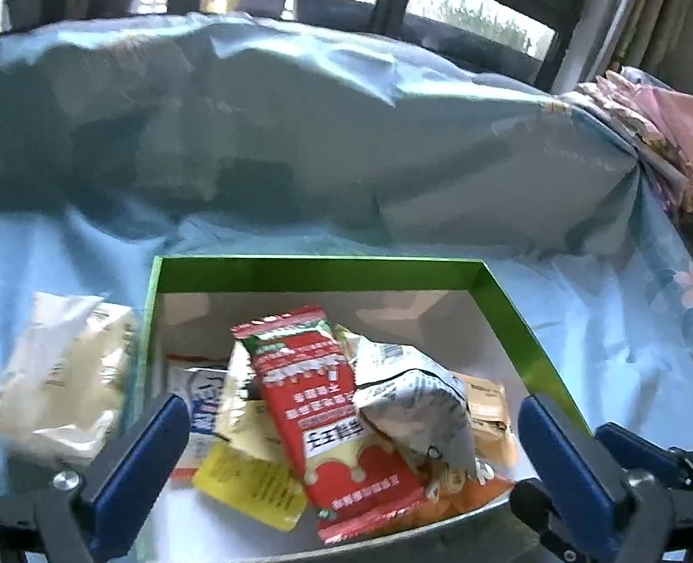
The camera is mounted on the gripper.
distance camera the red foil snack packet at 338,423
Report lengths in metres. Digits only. 0.188
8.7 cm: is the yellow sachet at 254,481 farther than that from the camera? Yes
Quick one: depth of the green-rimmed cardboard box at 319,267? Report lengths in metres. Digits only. 0.289
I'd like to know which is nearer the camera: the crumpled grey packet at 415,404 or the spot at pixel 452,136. crumpled grey packet at 415,404
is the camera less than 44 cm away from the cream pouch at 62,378 Yes
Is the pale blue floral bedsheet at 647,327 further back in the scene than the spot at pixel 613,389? Yes
